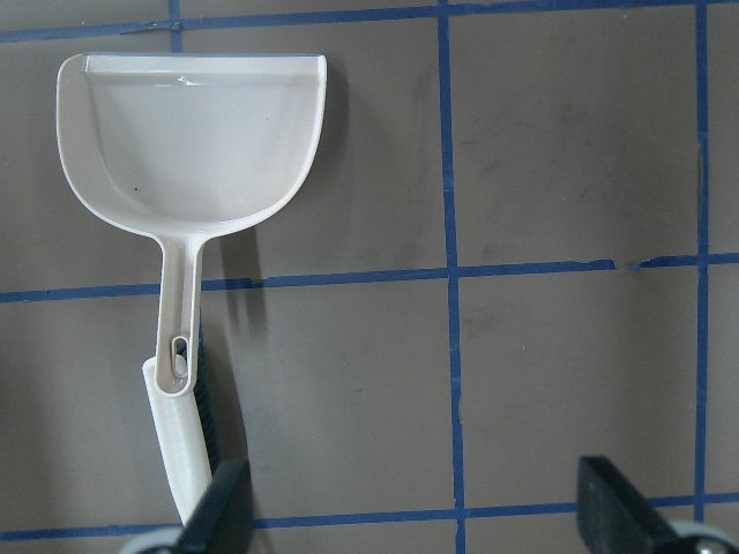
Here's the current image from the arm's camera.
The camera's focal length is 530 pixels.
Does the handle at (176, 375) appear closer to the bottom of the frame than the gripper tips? No.
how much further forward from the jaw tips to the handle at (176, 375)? About 26.6 cm.
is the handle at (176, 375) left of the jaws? Yes.
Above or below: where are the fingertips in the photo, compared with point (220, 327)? Below.
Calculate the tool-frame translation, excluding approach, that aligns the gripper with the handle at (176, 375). 17.0 cm left / 4.6 cm down.
